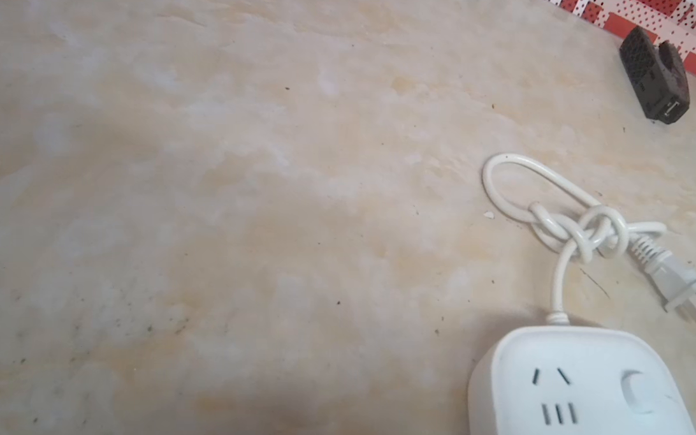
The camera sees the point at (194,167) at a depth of 237 mm.
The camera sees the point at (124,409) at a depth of 171 mm.
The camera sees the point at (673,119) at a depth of 348 mm.
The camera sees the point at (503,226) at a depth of 249 mm.
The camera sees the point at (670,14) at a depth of 454 mm.
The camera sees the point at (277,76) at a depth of 287 mm.
